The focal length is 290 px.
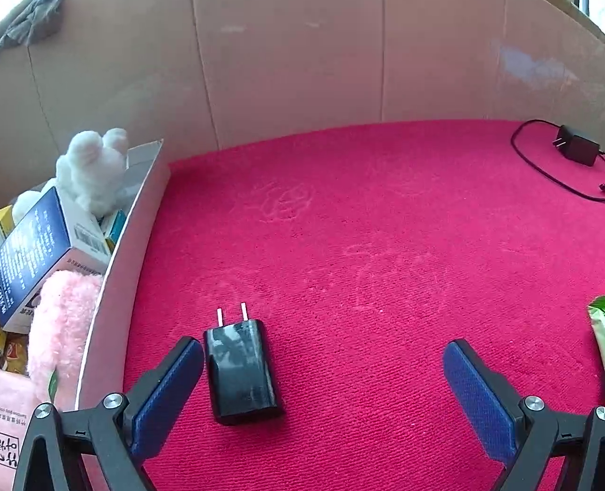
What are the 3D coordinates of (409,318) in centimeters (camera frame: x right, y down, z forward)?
(5.6, 3.8, 14.2)

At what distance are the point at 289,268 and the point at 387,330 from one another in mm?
68

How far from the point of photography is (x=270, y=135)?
12.37 inches

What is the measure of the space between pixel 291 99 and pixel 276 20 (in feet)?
0.307

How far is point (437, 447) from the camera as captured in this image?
92mm

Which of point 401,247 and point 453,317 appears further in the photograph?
point 401,247

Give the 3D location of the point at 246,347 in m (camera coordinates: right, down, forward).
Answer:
(-0.024, 0.043, 0.117)

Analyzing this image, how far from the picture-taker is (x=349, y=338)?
138 millimetres

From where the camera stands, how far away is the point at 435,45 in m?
0.269

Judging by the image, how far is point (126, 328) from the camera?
0.143m

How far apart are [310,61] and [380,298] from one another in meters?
0.256

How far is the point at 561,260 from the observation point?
15.4cm

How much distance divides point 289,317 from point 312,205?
9.6 cm

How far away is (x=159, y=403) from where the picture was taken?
0.072 m

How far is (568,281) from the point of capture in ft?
0.459

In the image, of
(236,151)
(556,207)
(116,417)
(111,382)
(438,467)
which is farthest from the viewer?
(236,151)

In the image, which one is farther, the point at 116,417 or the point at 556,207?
the point at 556,207

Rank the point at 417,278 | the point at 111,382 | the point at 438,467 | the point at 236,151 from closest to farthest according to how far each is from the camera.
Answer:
the point at 438,467, the point at 111,382, the point at 417,278, the point at 236,151

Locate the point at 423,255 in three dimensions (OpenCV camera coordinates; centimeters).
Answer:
(7.6, 0.6, 17.1)

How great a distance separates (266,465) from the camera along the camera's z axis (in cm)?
9.6

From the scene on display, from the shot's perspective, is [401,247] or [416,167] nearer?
[401,247]

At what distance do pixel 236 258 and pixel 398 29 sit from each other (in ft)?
0.999

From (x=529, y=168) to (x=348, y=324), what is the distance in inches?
11.23
